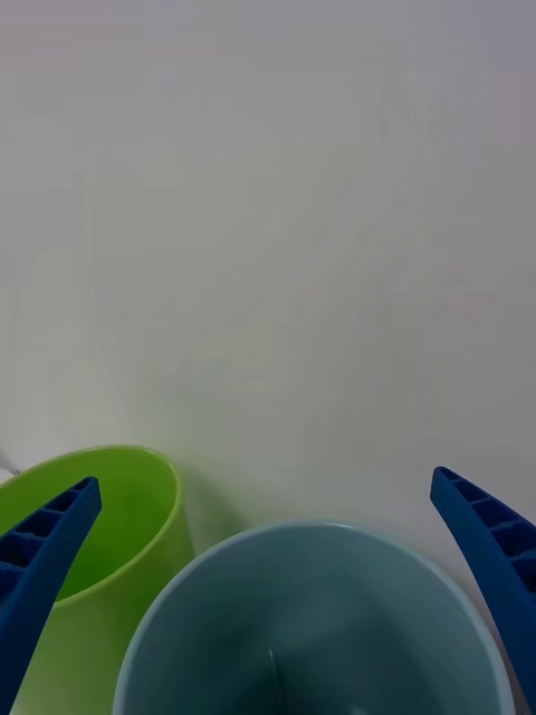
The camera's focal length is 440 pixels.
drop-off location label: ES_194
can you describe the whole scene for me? two round, open-topped containers sit side by side near the bottom of the view, a green one on the left and a dull blue one next to it. behind them is a plain, pale surface that fills most of the picture. dark blue gripper fingers poke in from the left and right edges.
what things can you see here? a lime green container and a bluish-grey one, both open at the top, plus the gripper's blue fingers at the sides.
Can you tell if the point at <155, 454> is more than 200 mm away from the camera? Yes.
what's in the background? a plain pale wall or surface
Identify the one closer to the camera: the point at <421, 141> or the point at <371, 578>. point at <421, 141>
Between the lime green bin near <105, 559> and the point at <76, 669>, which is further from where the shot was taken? lime green bin near <105, 559>
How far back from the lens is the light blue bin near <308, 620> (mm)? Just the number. 276
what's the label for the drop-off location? the drop-off location label is ES_194.
